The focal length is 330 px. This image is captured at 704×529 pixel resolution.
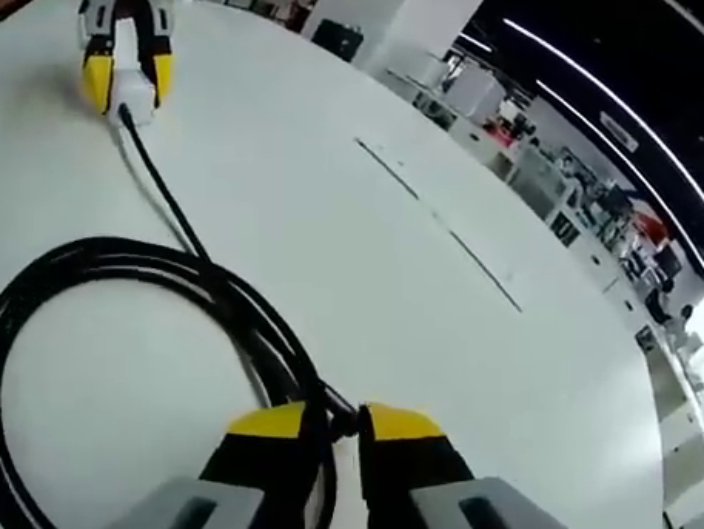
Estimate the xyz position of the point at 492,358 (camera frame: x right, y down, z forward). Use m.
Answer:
(0.109, 0.072, 0.228)

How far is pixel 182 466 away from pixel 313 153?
29.8 cm

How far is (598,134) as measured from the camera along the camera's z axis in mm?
4734

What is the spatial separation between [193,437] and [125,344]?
0.05 m

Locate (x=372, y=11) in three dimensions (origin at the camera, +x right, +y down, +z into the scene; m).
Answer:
(0.215, -2.282, 2.279)

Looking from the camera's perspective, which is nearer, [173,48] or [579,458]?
[579,458]

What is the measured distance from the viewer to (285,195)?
242 mm

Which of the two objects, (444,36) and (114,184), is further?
(444,36)

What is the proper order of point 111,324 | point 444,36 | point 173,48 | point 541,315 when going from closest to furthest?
point 111,324 < point 541,315 < point 173,48 < point 444,36

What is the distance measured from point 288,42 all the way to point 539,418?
1.21 m

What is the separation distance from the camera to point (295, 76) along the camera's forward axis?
548 mm

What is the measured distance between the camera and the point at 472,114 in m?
2.12

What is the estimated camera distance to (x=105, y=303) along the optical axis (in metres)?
0.11

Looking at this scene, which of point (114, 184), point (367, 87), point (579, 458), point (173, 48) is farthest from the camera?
point (367, 87)

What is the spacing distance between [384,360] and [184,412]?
0.11m

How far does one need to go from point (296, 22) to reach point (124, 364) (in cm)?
417.5

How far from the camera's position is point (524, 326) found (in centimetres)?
29.4

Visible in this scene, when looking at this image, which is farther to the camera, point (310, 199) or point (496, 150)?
point (496, 150)

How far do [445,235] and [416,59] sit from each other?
2.67 metres

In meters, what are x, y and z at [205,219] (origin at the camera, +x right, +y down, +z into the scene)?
(-0.088, -0.027, 0.181)

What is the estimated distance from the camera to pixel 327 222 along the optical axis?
0.797 feet

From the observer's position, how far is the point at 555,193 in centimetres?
157.7

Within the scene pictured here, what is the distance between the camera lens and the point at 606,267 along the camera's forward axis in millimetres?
1700
